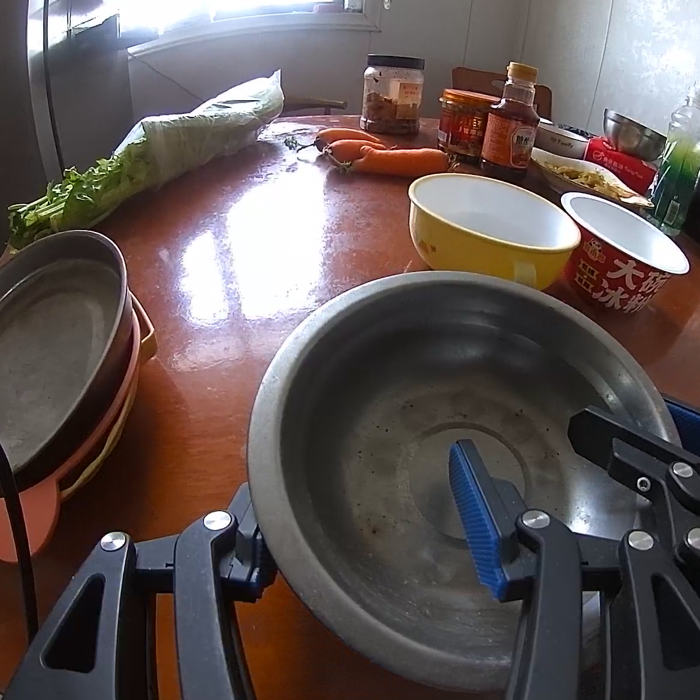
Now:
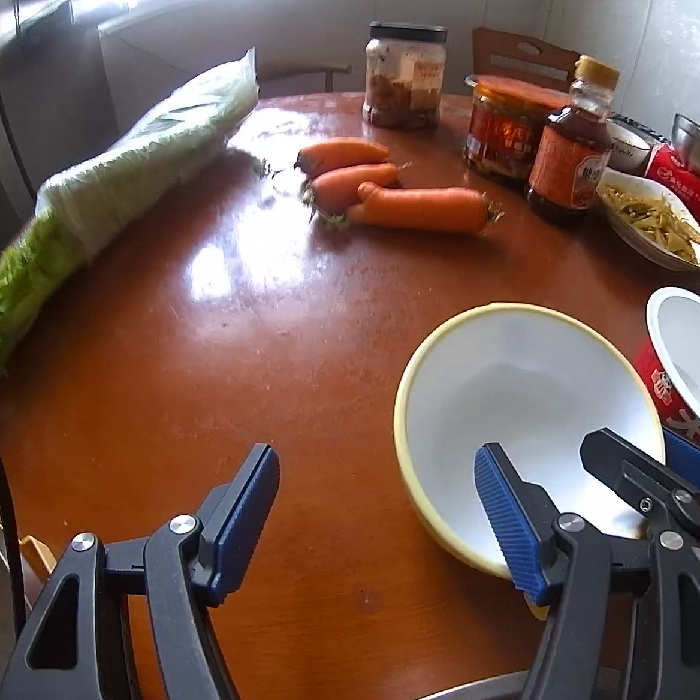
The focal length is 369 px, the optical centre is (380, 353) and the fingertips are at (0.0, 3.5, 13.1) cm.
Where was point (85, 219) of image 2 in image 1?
[167, 150]
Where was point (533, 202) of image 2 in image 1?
[485, 168]
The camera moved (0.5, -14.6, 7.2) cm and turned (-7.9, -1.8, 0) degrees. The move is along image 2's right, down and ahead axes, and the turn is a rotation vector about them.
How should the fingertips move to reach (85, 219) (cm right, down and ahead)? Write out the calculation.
Same point in image 1: (167, 150)
Lens distortion: too large to triangulate
Depth ≈ 18.8 cm
Right of the camera ≈ -21.2 cm
Down from the camera ≈ -9.7 cm
From the fingertips = (right, down, depth) - fingertips = (-21.2, -9.7, 18.8) - (0.0, 3.5, 13.1) = (-21.2, -13.2, 5.7) cm
Would closing now pinch that exact spot? no
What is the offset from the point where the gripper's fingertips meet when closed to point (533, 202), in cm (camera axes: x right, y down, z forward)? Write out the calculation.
Same point in image 1: (485, 168)
Lens distortion: too large to triangulate
Depth ≈ 28.3 cm
Right of the camera ≈ 13.4 cm
Down from the camera ≈ -13.3 cm
From the fingertips = (right, down, depth) - fingertips = (13.4, -13.3, 28.3) - (0.0, 3.5, 13.1) = (13.4, -16.8, 15.2) cm
Would closing now pinch that exact spot? no
